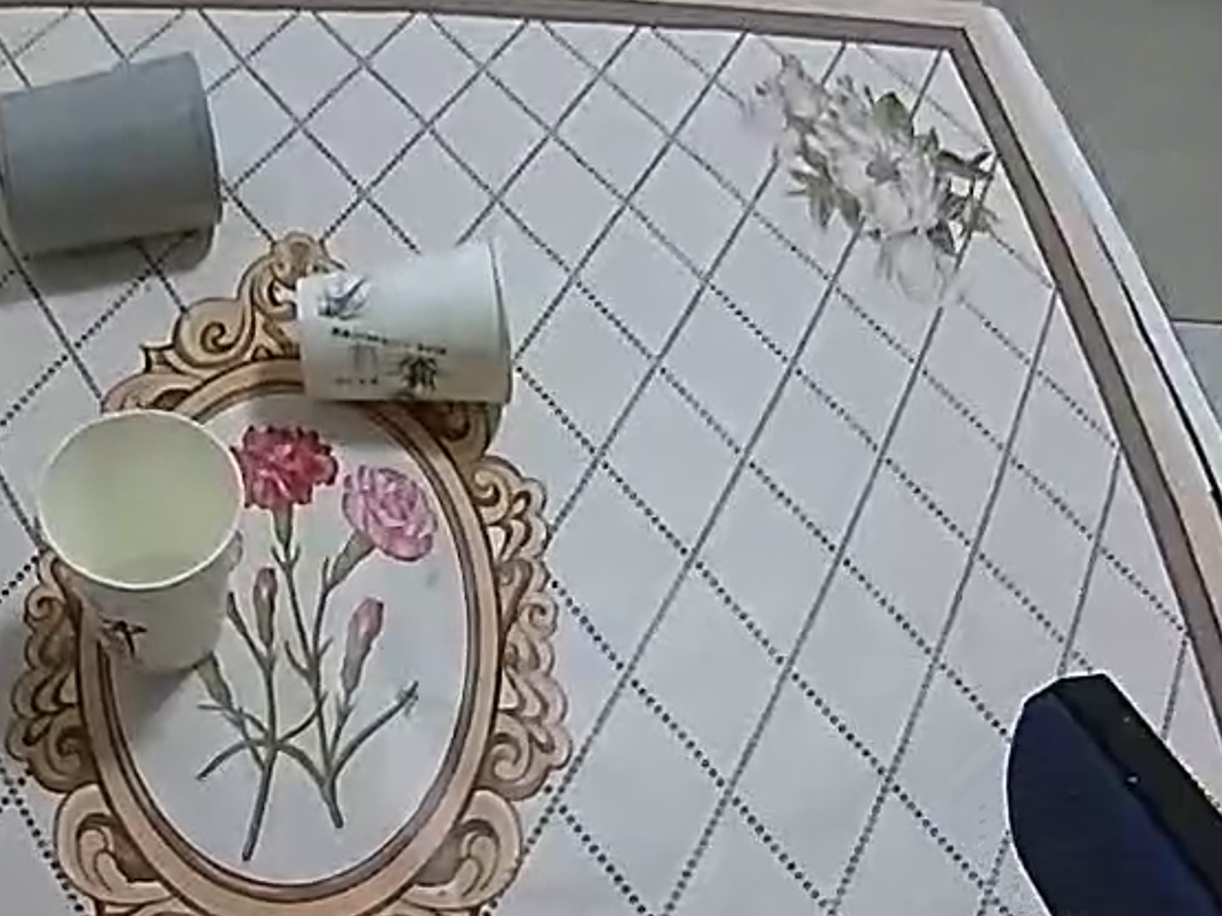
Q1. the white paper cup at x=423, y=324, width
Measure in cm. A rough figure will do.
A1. Roughly 6 cm.

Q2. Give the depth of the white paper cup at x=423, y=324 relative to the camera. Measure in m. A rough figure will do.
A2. The depth is 0.55 m.

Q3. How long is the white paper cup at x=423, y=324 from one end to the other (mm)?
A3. Somewhere around 87 mm.

